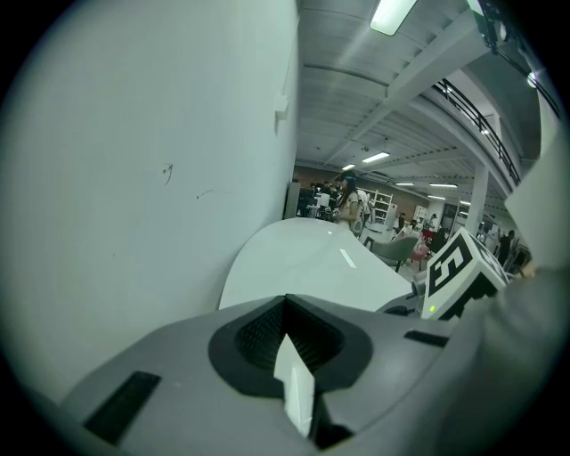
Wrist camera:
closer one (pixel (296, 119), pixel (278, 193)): pixel (278, 193)
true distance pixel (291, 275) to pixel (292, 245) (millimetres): 189
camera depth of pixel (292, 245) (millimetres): 516
